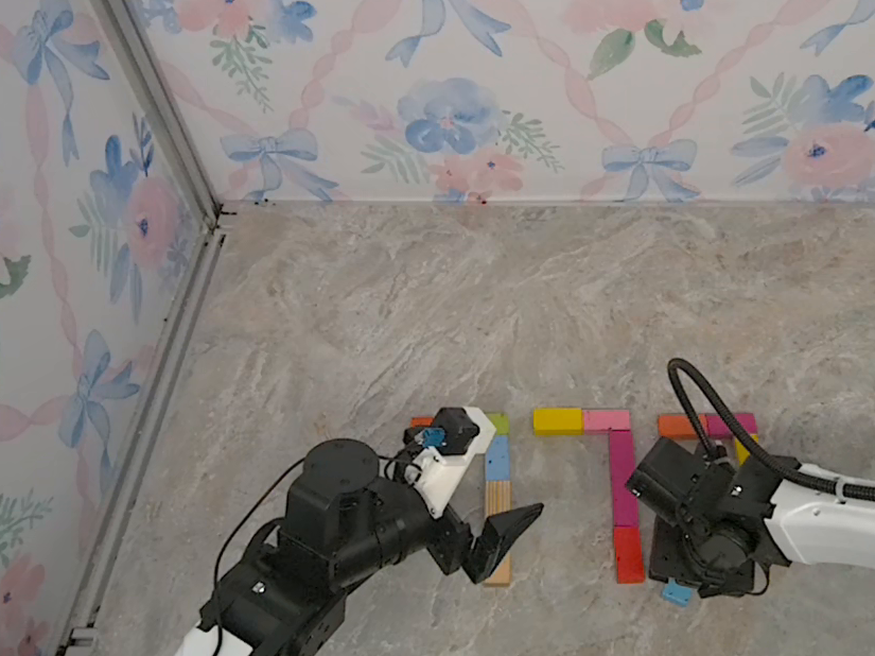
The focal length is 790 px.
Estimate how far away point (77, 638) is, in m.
0.85
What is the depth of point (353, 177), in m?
1.24
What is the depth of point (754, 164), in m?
1.22
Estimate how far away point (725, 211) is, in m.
1.24
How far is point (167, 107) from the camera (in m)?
1.10
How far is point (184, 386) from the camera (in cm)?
103.9
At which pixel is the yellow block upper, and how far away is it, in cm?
(545, 421), 99.4 cm
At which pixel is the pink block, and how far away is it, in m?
(596, 420), 0.994 m
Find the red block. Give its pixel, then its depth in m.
(627, 541), 0.896 m
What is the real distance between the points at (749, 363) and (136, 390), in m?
0.83
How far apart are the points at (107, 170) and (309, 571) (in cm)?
66.0
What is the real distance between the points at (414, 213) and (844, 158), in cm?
66.7
